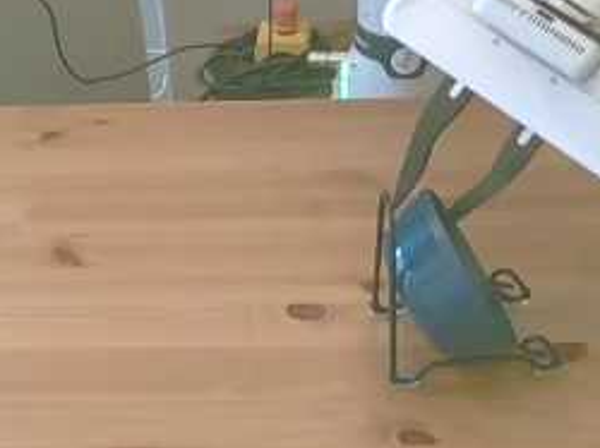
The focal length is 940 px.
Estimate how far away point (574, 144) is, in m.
0.600
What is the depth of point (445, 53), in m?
0.627
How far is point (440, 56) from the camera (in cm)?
62.9
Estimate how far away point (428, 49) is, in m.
0.632
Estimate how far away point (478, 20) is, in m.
0.619
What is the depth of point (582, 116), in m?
0.598
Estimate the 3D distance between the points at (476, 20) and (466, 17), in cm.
0.7
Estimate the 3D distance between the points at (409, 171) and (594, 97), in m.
0.130
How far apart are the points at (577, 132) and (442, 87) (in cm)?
9.3
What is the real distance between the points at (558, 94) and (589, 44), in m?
0.037
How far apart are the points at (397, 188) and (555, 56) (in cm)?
13.7
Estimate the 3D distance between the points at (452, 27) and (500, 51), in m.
0.036
